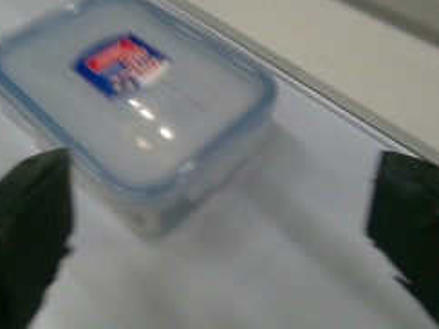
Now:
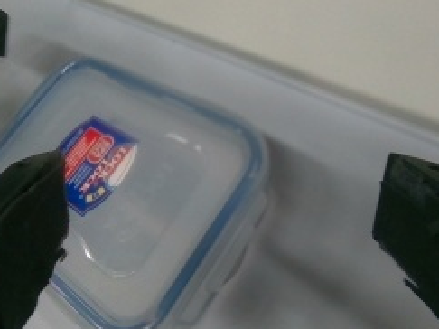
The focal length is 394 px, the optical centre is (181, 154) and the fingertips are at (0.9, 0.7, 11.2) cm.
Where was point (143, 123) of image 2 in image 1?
[174, 50]
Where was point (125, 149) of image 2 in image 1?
[156, 60]
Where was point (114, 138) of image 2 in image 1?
[147, 50]
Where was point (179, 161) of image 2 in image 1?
[203, 82]
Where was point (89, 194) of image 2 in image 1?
[117, 83]
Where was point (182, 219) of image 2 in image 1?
[199, 121]
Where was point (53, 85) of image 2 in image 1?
[88, 3]
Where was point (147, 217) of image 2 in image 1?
[167, 114]
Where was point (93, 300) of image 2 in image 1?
[109, 163]
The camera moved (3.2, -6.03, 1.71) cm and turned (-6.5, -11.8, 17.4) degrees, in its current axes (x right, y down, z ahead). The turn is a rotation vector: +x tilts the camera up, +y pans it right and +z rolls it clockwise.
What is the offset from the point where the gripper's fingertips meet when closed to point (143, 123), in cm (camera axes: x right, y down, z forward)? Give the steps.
In image 1: (174, 50)
Lens distortion: small
Corrected for the turn = (174, 50) rotated by (6.5, 11.8, -17.4) degrees = (216, -5)
Disparity in y = -5 - 123 = -128 px
Pixels from centre = -5 - 154 = -159 px
Depth = (focal length * move down - pixels from centre * move ahead) / disparity = (394 * (-6.03) - (-159) * 1.71) / (-128) = (-2375.82 - (-271.89)) / (-128) = -2103.93 / (-128) = 16.4 cm
Right of the camera = (x - centre x) * depth / focal length = (143 - 181) * 16.4 / 394 = -1.6 cm
Down from the camera = (y - centre y) * depth / focal length = (123 - 154) * 16.4 / 394 = -1.3 cm
From the fingertips = (right, down, depth) - fingertips = (-1.6, -1.3, 16.4) - (0.9, 0.7, 11.2) = (-2.5, -2.0, 5.2) cm
Is that point where the fingertips would close? no
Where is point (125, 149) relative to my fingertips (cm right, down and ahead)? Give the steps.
In image 1: (156, 60)
Lens distortion: small
Corrected for the turn = (156, 60) rotated by (6.5, 11.8, -17.4) degrees = (202, 12)
Disparity in y = 12 - 149 = -137 px
Pixels from centre = 12 - 154 = -142 px
Depth = (focal length * move down - pixels from centre * move ahead) / disparity = (394 * (-6.03) - (-142) * 1.71) / (-137) = (-2375.82 - (-242.82)) / (-137) = -2133 / (-137) = 15.6 cm
Right of the camera = (x - centre x) * depth / focal length = (125 - 181) * 15.6 / 394 = -2.2 cm
Down from the camera = (y - centre y) * depth / focal length = (149 - 154) * 15.6 / 394 = -0.2 cm
From the fingertips = (right, down, depth) - fingertips = (-2.2, -0.2, 15.6) - (0.9, 0.7, 11.2) = (-3.1, -0.9, 4.4) cm
Is that point where the fingertips would close? no
